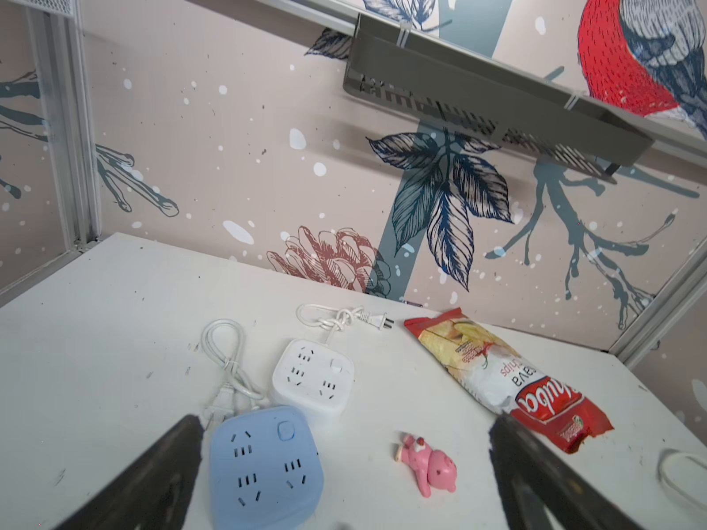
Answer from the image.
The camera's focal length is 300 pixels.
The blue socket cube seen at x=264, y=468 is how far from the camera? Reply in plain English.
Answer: Somewhere near 276 mm.
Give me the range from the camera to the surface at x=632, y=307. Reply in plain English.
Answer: Close to 713 mm.
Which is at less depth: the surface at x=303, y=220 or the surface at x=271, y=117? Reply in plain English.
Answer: The surface at x=271, y=117 is nearer.
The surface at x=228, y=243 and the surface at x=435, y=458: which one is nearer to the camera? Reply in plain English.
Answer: The surface at x=435, y=458 is closer to the camera.
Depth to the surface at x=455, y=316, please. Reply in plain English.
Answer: That's 595 mm.
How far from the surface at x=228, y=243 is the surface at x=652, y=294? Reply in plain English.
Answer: They're about 939 mm apart.
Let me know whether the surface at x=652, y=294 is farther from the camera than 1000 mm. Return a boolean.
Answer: false
